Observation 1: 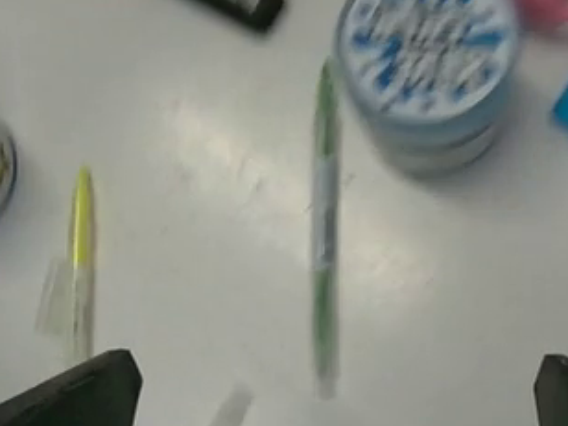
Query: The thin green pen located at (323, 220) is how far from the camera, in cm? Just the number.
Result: 31.6
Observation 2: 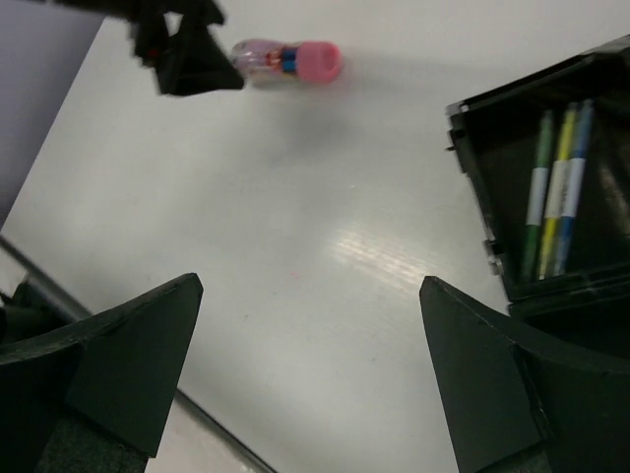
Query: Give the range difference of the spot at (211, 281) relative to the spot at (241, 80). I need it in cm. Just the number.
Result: 7.8
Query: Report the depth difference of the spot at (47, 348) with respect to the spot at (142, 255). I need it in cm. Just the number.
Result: -42.9
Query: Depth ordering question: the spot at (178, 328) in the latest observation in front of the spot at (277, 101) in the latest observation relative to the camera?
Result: Yes
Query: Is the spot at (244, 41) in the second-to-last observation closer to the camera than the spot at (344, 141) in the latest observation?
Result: Yes
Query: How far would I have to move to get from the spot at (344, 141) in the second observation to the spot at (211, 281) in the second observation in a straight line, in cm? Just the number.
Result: 21.9
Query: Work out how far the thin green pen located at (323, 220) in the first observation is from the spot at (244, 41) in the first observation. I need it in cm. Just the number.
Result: 9.0
